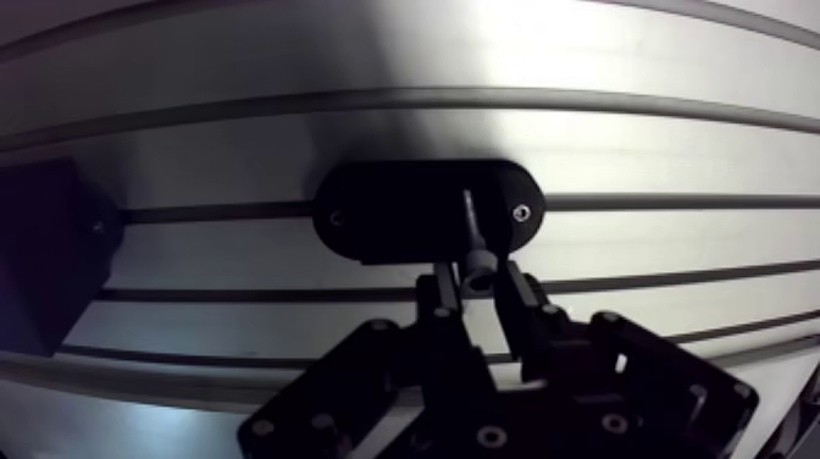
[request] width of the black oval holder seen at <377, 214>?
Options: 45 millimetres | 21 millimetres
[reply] 45 millimetres
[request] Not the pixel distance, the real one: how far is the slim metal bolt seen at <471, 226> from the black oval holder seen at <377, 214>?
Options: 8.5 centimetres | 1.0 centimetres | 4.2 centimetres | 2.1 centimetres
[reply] 4.2 centimetres
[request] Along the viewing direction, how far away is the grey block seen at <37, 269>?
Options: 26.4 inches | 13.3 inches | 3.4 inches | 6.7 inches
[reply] 6.7 inches
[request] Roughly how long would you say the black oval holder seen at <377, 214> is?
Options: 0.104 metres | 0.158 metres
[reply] 0.104 metres
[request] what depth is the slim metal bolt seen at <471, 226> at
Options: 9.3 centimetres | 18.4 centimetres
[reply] 18.4 centimetres
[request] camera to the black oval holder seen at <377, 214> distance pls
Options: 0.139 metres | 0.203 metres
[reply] 0.203 metres
